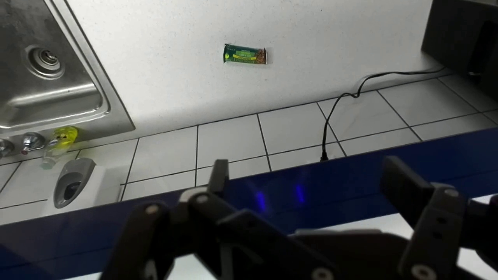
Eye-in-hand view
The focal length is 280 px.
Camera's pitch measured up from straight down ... 40°
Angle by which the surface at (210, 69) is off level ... 0°
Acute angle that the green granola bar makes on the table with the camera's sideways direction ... 9°
